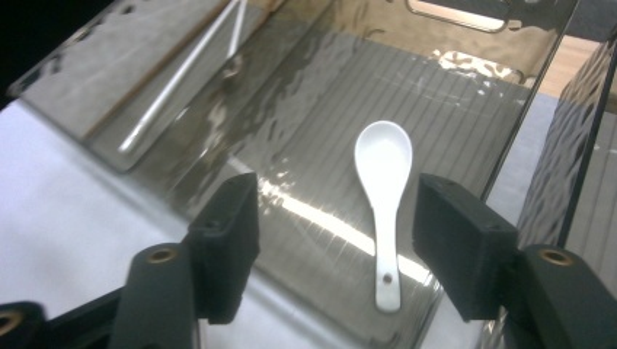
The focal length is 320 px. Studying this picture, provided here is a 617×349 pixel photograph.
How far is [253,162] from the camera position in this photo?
0.900 feet

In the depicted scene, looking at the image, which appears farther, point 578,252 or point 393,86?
point 393,86

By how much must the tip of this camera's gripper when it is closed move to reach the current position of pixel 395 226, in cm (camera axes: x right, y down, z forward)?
(5.2, 2.9, 10.8)

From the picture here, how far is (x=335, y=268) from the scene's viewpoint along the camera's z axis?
22.7 centimetres

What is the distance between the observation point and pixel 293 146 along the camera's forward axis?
27.6 cm

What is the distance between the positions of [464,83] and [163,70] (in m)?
0.305

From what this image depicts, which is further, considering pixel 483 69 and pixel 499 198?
pixel 483 69

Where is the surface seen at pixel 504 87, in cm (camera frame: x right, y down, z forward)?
(16.6, -7.4, 26.7)

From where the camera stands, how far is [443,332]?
7.93 inches

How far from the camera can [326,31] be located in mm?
328

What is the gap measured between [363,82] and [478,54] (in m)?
0.102

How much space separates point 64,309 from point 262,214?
173 mm

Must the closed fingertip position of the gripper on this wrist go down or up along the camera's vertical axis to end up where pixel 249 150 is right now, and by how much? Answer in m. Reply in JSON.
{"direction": "up", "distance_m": 0.028}

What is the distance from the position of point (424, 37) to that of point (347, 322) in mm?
257

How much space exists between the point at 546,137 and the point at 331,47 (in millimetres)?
205

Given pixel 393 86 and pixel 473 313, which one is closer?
pixel 473 313

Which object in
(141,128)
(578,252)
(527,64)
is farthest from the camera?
(141,128)

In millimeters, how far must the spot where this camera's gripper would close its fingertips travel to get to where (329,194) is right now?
140

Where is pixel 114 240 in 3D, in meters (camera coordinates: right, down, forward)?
(-0.165, 0.056, 0.267)

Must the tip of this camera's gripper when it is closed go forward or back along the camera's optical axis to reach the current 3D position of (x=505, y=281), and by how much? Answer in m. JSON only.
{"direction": "back", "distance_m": 0.042}

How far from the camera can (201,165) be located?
28.0cm

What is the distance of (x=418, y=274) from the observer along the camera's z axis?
0.215m

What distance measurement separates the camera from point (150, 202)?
0.911ft

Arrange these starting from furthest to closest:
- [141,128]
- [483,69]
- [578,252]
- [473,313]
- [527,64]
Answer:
[141,128] > [483,69] > [527,64] > [578,252] > [473,313]

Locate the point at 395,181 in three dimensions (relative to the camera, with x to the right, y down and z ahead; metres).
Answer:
(0.064, 0.005, 0.232)

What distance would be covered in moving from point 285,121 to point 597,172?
242 millimetres

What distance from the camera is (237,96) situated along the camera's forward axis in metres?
0.310
